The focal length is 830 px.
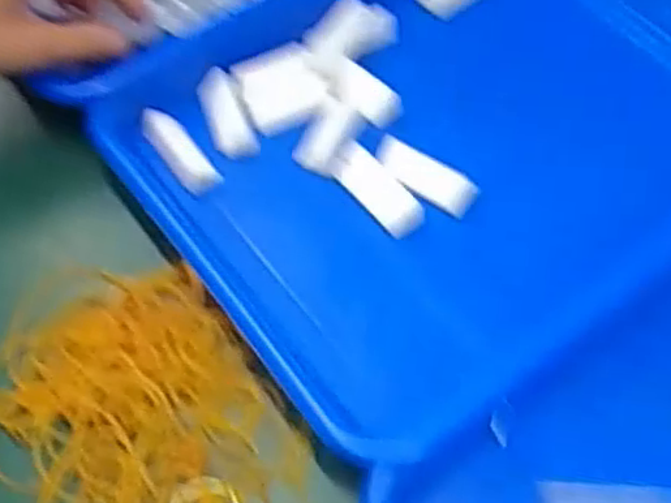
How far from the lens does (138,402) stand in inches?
14.34

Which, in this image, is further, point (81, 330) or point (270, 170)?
point (270, 170)

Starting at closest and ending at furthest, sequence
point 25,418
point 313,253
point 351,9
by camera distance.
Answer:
point 25,418
point 313,253
point 351,9

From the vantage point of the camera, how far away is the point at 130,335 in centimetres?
37.3

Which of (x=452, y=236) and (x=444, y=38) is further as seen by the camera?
(x=444, y=38)

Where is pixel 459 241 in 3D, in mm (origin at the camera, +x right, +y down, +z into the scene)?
(62, -5, 416)

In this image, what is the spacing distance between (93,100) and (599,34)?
0.927ft

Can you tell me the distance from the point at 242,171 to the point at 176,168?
0.034 m

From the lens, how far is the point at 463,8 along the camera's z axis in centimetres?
50.8

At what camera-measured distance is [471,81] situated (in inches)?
19.14

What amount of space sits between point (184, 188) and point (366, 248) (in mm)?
99

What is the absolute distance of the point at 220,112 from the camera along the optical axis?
0.448 m

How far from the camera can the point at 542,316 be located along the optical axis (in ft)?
1.285

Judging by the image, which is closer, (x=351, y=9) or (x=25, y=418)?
(x=25, y=418)

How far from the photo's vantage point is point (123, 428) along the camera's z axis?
361 mm

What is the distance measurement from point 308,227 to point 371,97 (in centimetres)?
8.7

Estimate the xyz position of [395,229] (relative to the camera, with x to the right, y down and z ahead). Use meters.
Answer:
(0.030, -0.011, 0.417)

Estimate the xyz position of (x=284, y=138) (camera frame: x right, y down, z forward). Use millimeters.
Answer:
(-27, -61, 448)

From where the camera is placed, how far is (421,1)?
1.656 feet

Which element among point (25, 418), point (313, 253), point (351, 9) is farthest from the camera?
point (351, 9)

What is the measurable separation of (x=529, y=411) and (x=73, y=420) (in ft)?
0.658

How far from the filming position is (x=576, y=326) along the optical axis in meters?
0.391

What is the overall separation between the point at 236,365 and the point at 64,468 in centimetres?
8.5
